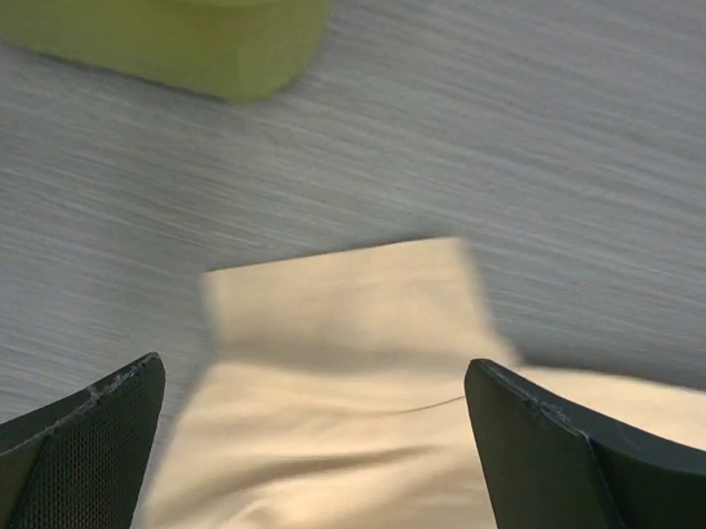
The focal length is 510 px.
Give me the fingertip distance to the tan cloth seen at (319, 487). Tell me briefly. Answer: The tan cloth seen at (319, 487) is located 23.5 centimeters from the end effector's fingertips.
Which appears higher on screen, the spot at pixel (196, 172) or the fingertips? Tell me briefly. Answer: The spot at pixel (196, 172) is higher in the image.
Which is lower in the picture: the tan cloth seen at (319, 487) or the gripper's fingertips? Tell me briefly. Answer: In the picture, the tan cloth seen at (319, 487) appears lower than the gripper's fingertips.
